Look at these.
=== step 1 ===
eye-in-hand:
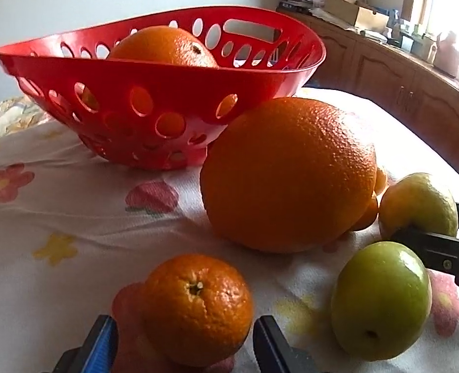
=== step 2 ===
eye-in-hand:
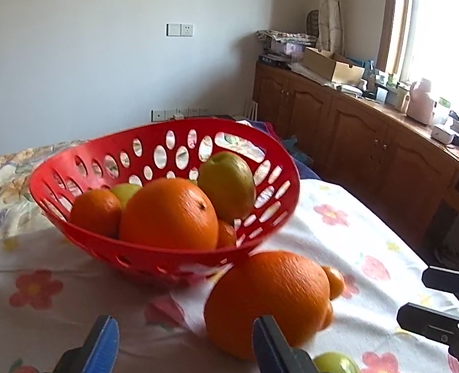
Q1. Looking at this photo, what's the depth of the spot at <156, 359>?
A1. 195 millimetres

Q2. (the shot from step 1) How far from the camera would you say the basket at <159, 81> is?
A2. 122 millimetres

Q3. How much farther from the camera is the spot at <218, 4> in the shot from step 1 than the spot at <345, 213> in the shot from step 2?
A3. 1314 millimetres

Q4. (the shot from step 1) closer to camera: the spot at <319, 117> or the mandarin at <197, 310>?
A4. The mandarin at <197, 310>

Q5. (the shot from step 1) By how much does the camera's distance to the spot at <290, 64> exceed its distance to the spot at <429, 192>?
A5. 97 millimetres

